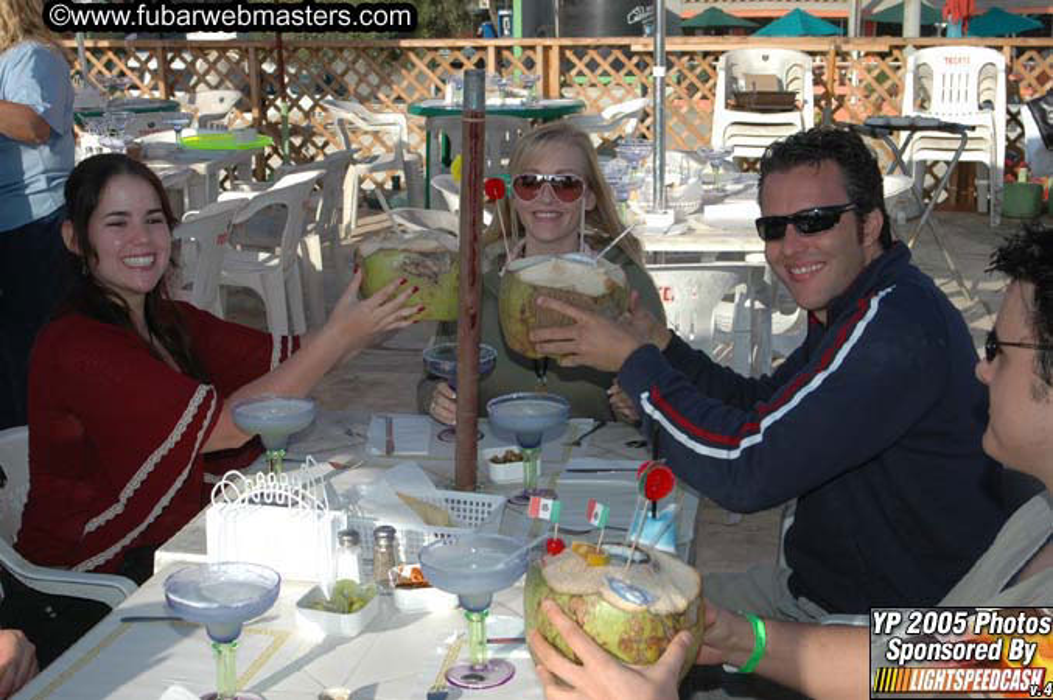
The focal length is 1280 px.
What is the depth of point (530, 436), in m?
2.41
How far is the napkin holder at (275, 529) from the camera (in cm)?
197.3
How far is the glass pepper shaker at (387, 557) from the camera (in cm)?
198.4
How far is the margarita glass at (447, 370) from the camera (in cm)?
260.2
